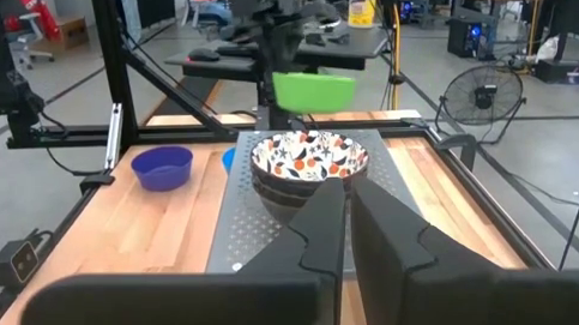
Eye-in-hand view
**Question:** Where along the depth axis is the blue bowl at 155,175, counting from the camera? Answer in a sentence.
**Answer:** From the viewpoint of this photo, the blue bowl at 155,175 is 28.6 in away.

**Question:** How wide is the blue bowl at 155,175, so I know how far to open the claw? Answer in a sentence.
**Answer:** To fit around the blue bowl at 155,175, the fingers should spread 4.6 in.

